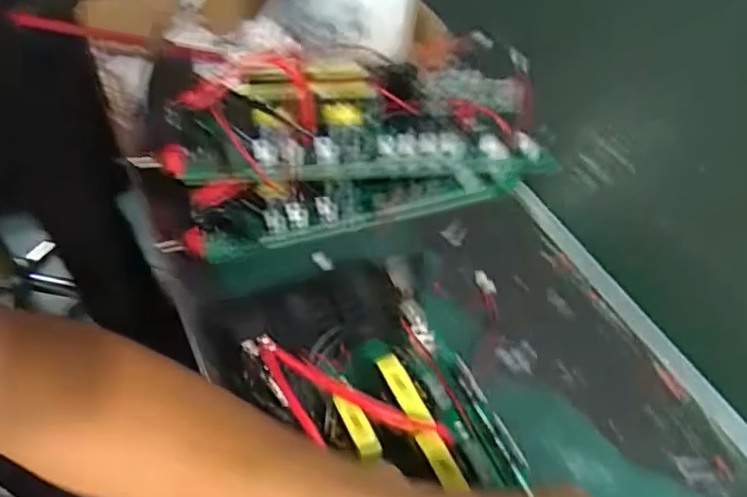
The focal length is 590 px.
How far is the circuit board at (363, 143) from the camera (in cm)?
43.9
